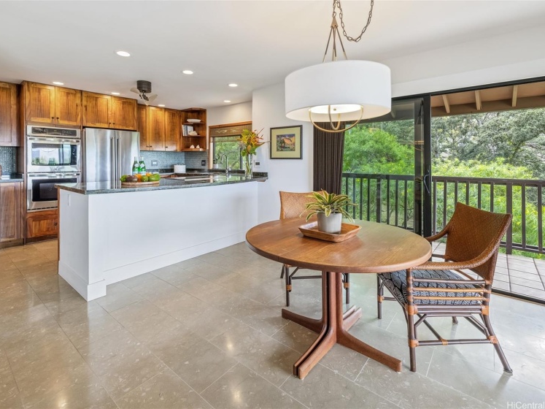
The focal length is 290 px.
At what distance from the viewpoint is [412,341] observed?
1675 millimetres

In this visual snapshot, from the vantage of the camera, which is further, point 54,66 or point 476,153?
point 476,153

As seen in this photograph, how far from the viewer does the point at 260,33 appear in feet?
8.93

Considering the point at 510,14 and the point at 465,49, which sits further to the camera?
the point at 465,49

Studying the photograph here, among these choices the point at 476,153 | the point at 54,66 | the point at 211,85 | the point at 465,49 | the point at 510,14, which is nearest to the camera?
the point at 510,14

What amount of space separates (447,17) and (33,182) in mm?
5589

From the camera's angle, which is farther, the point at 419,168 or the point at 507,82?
the point at 419,168

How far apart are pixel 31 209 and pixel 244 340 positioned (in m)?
4.32

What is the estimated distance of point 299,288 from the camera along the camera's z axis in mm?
2827

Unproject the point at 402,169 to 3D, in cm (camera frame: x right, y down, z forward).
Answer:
(154, -42, 347)

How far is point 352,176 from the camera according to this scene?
3.88 metres

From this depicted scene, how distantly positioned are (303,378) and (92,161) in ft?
16.0

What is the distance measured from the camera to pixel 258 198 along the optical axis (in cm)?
482

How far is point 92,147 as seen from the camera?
4.78 meters

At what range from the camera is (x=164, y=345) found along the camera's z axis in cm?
188

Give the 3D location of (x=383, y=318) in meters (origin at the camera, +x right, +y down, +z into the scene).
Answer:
(0.86, 0.89, 2.26)

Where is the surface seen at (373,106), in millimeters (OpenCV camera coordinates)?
(585, -564, 1681)

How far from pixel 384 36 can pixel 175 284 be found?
10.5 feet

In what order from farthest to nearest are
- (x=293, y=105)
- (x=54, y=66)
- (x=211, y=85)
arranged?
(x=211, y=85) → (x=54, y=66) → (x=293, y=105)

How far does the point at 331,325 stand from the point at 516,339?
1.30m

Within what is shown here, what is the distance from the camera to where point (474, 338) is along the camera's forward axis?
201cm

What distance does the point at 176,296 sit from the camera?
258 centimetres

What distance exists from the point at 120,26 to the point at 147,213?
5.95 feet
